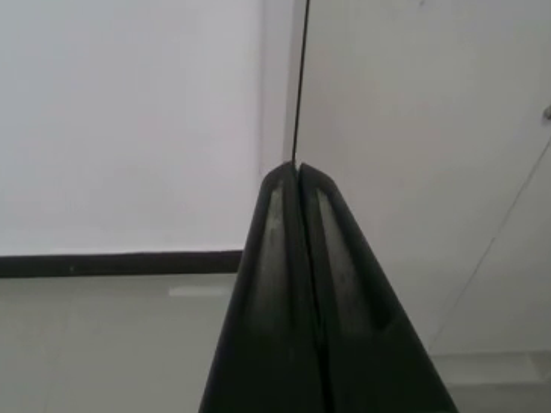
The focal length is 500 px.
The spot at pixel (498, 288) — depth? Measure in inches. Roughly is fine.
about 23 in
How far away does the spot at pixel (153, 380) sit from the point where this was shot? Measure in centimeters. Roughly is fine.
about 78 cm
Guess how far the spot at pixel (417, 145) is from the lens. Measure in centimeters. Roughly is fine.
about 41 cm
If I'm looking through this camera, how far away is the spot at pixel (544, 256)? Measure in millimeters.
about 553 mm
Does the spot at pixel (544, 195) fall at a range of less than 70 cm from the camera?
yes
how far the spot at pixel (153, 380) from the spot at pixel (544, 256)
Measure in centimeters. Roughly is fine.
about 59 cm
